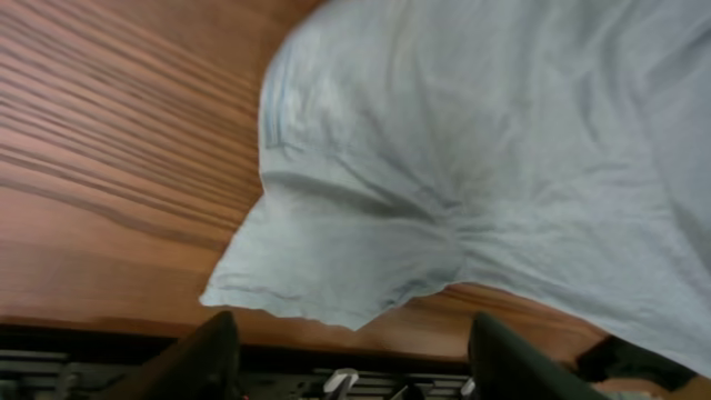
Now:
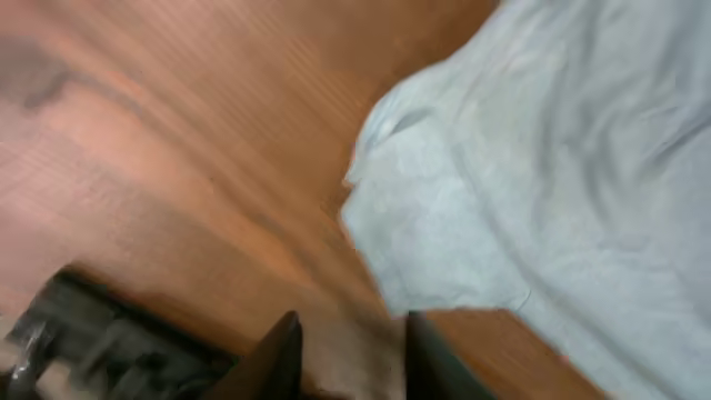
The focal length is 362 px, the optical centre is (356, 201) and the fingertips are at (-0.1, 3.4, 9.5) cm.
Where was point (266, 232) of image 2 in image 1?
[188, 246]
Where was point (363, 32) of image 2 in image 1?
out of view
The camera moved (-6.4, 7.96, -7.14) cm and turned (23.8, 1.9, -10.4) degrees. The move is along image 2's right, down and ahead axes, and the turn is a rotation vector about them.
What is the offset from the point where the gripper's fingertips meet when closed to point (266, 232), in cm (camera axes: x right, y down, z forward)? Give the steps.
In image 1: (188, 246)
Lens distortion: small
Corrected for the turn = (188, 246) rotated by (-23.8, -1.9, 10.4) degrees = (128, 379)
Shift in y = 379 - 232 = 147 px
Pixels from centre = 379 - 201 = 178 px
Depth = (focal length * move down - pixels from centre * move ahead) / shift = (362 * 7.96 - 178 * (-7.14)) / 147 = (2881.52 - (-1270.92)) / 147 = 4152.44 / 147 = 28.2 cm
Right of the camera = (x - centre x) * depth / focal length = (266 - 356) * 28.2 / 362 = -7.0 cm
Down from the camera = (y - centre y) * depth / focal length = (232 - 201) * 28.2 / 362 = 2.4 cm
Offset = (right, down, depth) - fingertips = (-7.0, 2.4, 28.2) - (-0.1, 3.4, 9.5) = (-6.9, -1.0, 18.7) cm
Between the fingers? no
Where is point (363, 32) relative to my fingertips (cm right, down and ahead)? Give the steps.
In image 1: out of view, so can't triangulate
Depth ≈ 25.5 cm
Right of the camera = (x - centre x) * depth / focal length = (363 - 356) * 25.5 / 362 = 0.5 cm
Down from the camera = (y - centre y) * depth / focal length = (32 - 201) * 25.5 / 362 = -11.9 cm
Offset = (right, down, depth) - fingertips = (0.5, -11.9, 25.5) - (-0.1, 3.4, 9.5) = (0.6, -15.3, 16.0) cm
Between the fingers? no
